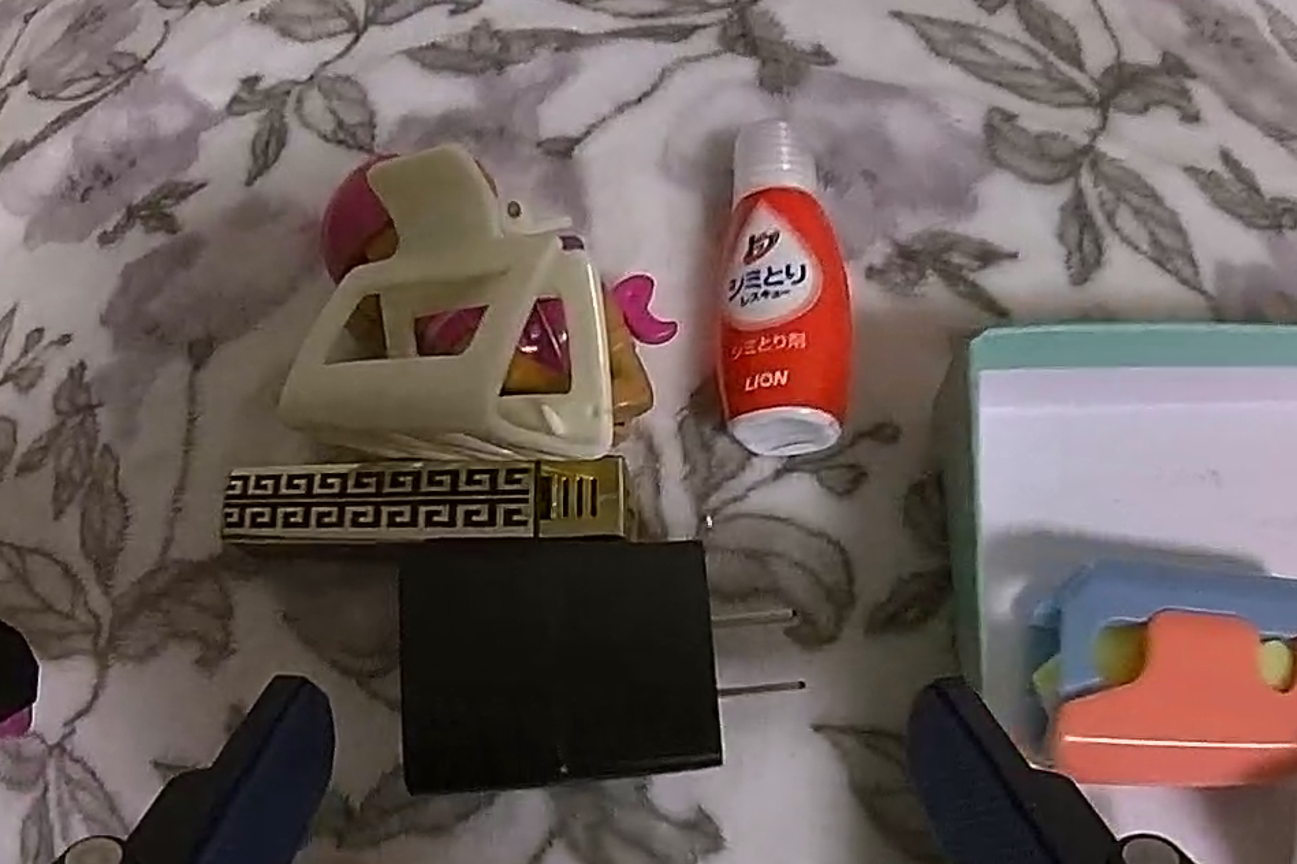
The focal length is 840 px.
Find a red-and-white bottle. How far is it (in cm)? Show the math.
Position in the image: (782, 302)
Edge pixels: (720, 288), (852, 294)
Size in pixels = √((852 − 720)² + (294 − 288)²) = 132 px
Real size ≈ 2.6 cm
Depth = focal length × real size ÷ size in pixels = 840 × 2.6 ÷ 132 = 16.5 cm
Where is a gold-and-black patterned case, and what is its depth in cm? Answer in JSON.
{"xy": [398, 503], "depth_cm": 15.0}
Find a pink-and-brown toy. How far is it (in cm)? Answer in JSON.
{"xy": [633, 328], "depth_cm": 16.5}
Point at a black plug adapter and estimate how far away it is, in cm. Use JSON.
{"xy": [563, 677], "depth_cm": 12.8}
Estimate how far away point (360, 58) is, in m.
0.218
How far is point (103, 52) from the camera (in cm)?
24.9
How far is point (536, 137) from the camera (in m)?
0.200
